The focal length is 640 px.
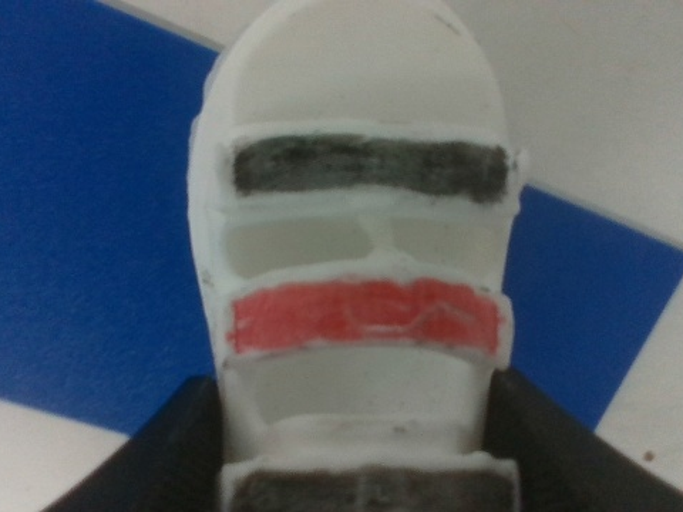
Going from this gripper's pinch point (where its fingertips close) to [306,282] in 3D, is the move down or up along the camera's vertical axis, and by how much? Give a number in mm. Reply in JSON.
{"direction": "up", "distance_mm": 26}

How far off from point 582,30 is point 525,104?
0.072 feet

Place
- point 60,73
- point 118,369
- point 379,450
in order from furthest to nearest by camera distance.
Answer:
point 118,369 → point 60,73 → point 379,450

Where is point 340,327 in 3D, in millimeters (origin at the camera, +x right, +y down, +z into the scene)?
(0, 10, 88)

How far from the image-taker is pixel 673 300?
0.186m

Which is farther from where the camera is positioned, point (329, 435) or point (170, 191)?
point (170, 191)

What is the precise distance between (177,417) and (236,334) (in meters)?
0.018

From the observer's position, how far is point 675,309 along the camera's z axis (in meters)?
0.186

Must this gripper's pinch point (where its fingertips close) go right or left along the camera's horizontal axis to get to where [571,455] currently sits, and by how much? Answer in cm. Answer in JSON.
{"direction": "right", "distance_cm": 2.7}

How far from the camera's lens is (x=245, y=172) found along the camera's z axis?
90 millimetres

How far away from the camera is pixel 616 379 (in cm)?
19.0

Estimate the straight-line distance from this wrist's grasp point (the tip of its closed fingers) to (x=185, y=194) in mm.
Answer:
74

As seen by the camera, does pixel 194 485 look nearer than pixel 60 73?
Yes

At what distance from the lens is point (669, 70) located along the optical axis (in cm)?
16.7

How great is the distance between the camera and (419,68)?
9.8 centimetres

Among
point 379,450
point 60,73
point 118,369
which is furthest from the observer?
point 118,369

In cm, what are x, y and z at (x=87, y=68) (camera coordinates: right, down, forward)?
(-5.9, -4.4, 15.1)

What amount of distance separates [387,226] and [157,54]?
0.292 ft

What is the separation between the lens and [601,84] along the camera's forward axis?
16.6cm

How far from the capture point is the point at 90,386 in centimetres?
17.3

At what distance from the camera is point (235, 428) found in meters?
0.093

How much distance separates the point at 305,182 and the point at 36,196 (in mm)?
97

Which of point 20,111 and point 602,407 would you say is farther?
point 602,407

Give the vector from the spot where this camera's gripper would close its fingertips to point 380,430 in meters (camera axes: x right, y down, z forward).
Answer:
(0.002, -0.005, -0.031)

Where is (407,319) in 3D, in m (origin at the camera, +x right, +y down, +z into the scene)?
(0.009, 0.009, 0.089)

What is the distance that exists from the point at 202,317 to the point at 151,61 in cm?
6.5
